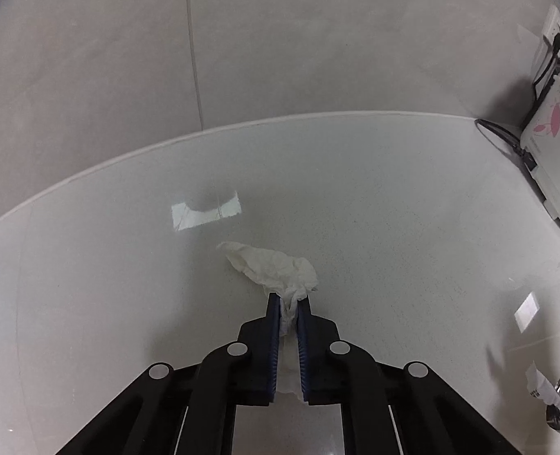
Prompt: As seen in the photo, which lies farther from the camera: point 148,431 or point 290,247?
Response: That would be point 290,247.

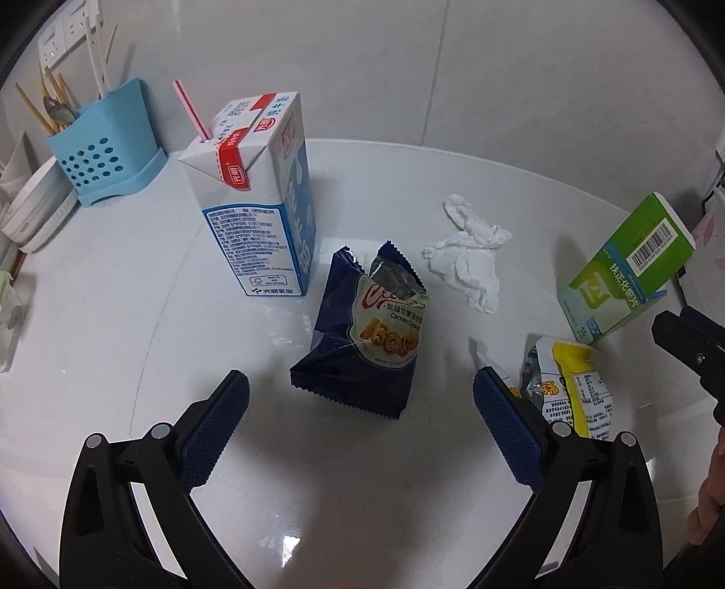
Prompt: As seen in the photo, which lies farther from the camera: point 267,178 or point 316,467?
Response: That would be point 316,467.

